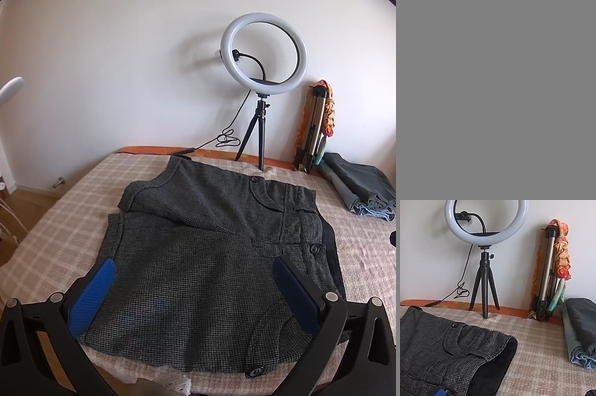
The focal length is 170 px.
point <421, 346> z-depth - 336mm.
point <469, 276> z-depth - 616mm.
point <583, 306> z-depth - 448mm.
